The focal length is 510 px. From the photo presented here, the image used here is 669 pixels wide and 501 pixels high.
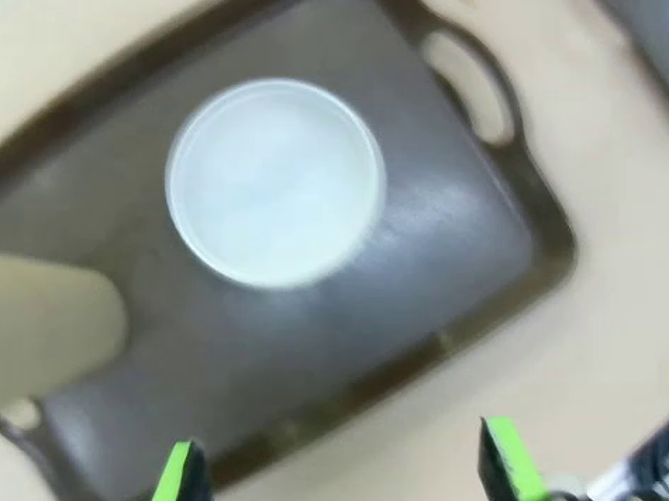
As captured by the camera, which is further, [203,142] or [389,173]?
[389,173]

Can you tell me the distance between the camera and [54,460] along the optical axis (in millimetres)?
302

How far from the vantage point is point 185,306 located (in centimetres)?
32.0

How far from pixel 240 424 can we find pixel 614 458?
274 mm

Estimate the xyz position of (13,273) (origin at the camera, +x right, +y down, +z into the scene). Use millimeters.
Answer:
(-142, 10, 196)

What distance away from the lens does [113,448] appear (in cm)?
31.5

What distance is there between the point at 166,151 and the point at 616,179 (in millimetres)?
314

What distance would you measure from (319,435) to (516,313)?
0.457 ft

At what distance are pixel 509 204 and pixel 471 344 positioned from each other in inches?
3.79

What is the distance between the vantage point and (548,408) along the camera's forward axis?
322 millimetres

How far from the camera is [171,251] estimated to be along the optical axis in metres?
0.321

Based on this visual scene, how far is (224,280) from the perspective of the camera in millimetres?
321

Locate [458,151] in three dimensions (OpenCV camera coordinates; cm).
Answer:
(8.2, -6.5, 32.6)

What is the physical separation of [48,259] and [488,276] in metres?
0.300

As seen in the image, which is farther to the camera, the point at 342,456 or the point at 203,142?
the point at 342,456

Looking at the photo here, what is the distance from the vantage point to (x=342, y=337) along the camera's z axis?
320 mm

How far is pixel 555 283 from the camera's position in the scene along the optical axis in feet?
0.974

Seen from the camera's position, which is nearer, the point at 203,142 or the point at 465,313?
the point at 203,142

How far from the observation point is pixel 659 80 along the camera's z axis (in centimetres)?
33.2

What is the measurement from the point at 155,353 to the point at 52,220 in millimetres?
120

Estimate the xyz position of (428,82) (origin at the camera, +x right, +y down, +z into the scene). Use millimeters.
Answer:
(64, -113, 328)
